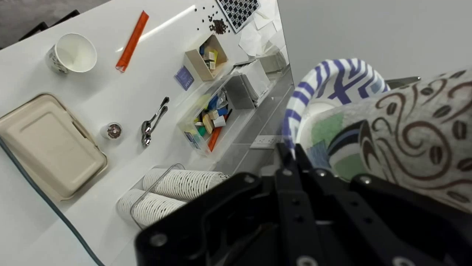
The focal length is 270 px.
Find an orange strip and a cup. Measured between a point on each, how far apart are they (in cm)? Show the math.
Orange strip: at (122, 65), depth ≈ 82.3 cm
Cup: at (71, 55), depth ≈ 63.0 cm
Difference across the image ≈ 4.5 cm
Depth difference = 82.3 - 63.0 = 19.3 cm
Straight-line distance = √(difference across the image² + depth difference²) = √(4.5² + 19.3²) = 19.8 cm
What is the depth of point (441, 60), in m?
0.282
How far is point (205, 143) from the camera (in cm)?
101.0
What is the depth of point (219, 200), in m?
0.105
